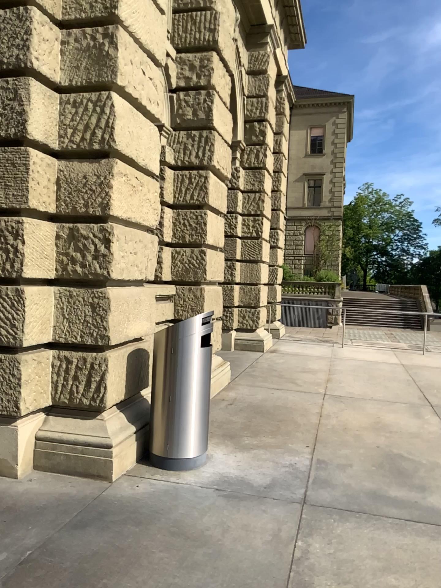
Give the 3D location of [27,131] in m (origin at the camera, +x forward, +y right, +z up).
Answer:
(3.67, -1.46, 1.19)

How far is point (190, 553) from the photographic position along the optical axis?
2682mm

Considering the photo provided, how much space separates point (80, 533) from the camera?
9.35ft

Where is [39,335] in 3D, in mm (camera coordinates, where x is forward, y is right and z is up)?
(3766, -1405, -372)

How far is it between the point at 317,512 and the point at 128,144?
308 centimetres

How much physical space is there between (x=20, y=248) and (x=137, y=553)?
7.25ft

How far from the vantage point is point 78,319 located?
12.8ft

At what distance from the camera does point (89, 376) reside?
3.85m

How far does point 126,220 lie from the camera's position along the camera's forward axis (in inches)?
156

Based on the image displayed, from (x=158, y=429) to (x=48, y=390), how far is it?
0.93 m

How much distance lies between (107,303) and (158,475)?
1392 millimetres

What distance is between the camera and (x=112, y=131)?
3.86 meters

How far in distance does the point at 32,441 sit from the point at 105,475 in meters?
0.63

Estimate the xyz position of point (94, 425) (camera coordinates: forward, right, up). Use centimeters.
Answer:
(379, -98, -108)

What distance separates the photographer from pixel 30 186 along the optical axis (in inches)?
142

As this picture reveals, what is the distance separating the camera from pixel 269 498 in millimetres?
3303

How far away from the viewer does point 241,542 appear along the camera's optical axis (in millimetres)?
2818
